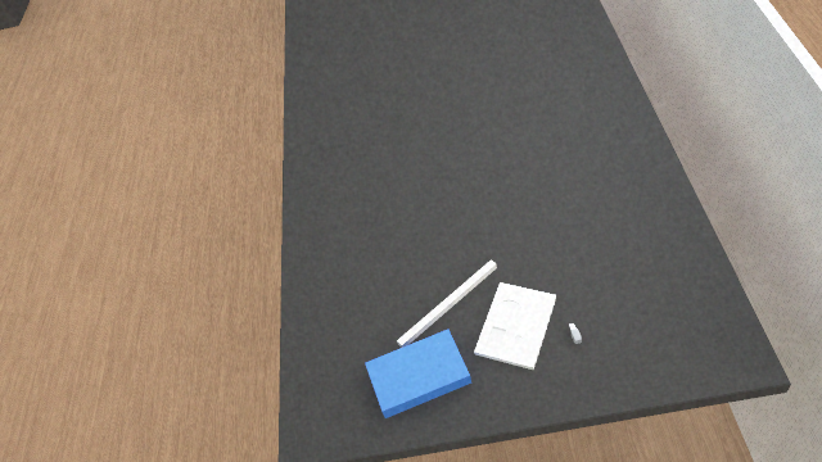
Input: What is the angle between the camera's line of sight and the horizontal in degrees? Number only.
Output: 50
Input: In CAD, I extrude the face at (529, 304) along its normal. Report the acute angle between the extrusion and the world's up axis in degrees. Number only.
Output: 1
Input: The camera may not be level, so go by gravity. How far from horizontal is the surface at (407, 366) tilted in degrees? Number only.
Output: 0
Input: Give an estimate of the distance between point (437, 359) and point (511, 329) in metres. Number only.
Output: 0.131
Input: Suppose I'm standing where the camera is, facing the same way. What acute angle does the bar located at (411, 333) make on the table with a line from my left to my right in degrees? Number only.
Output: 41
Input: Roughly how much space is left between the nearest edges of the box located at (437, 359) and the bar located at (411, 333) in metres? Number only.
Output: 0.012
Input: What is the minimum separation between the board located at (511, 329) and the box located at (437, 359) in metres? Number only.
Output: 0.023
